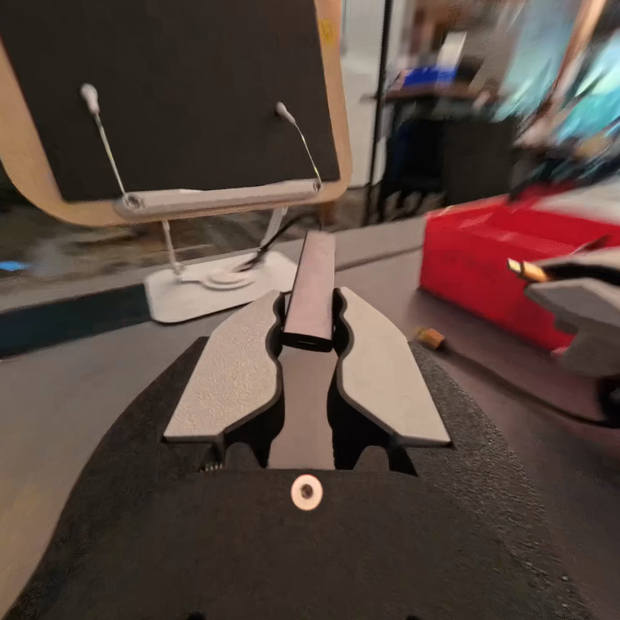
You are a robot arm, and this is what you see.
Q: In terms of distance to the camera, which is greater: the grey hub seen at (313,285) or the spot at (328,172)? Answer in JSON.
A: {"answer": "spot at (328,172)"}
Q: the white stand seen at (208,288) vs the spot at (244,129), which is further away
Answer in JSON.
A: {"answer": "white stand seen at (208,288)"}
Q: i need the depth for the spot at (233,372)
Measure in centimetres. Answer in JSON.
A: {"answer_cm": 8.0}
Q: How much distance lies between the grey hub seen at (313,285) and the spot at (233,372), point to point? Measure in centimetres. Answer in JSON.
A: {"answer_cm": 6.4}
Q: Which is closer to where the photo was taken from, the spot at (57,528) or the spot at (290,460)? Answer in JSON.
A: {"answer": "spot at (57,528)"}
